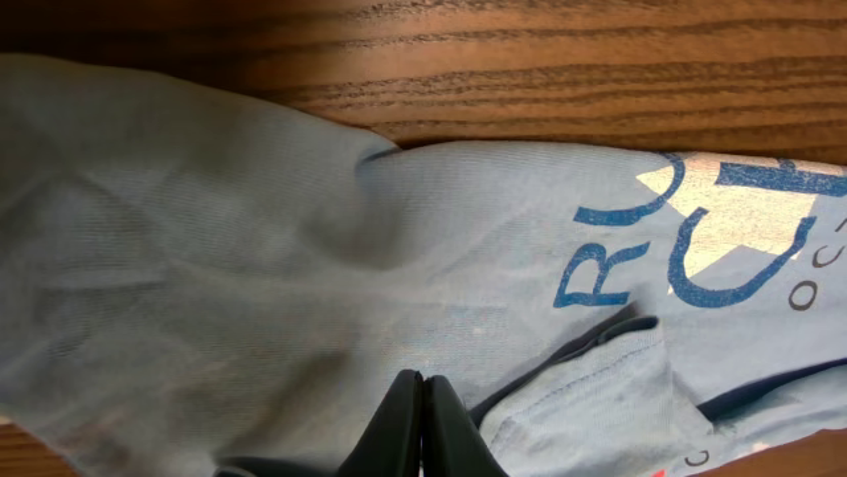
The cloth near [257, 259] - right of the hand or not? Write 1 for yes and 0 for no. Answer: 0
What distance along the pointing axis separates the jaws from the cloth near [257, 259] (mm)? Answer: 32 millimetres in the pointing direction.
